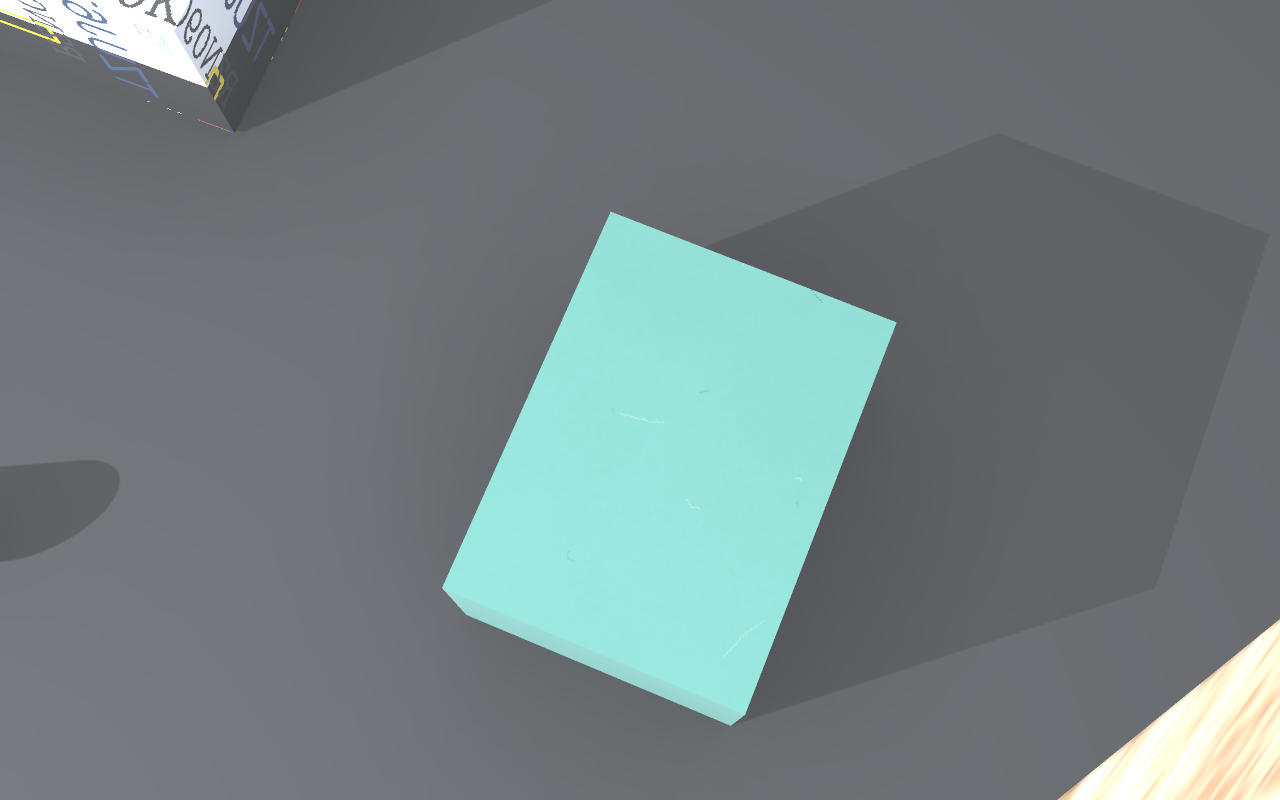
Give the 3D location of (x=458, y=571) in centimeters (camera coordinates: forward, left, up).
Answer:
(22.2, 2.7, -2.6)

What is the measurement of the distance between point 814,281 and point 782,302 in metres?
0.038

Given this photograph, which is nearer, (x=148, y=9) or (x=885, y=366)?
(x=148, y=9)

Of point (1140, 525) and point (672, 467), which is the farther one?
point (1140, 525)

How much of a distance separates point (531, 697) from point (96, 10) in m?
0.134

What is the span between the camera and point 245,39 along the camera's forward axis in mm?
265

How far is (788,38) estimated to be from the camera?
0.282m

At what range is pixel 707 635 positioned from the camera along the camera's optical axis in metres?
0.220

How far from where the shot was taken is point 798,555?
0.223 metres

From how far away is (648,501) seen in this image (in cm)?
22.5

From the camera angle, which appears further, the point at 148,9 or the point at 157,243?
the point at 157,243

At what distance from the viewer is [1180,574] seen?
255 mm

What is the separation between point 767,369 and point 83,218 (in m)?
0.131

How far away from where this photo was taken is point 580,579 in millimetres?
222

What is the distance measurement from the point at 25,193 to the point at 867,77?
157 millimetres

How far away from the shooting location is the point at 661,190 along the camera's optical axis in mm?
274

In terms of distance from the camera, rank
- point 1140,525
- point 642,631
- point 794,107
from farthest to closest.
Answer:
point 794,107 → point 1140,525 → point 642,631

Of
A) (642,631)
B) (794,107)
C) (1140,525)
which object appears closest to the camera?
(642,631)

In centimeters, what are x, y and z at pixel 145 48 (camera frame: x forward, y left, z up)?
(25.1, 8.3, 5.9)

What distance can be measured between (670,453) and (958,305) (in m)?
0.071

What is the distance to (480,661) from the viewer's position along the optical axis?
9.89 inches

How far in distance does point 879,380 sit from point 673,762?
0.248 feet

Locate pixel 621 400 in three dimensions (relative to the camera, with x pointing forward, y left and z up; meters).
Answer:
(0.229, 0.003, 0.000)
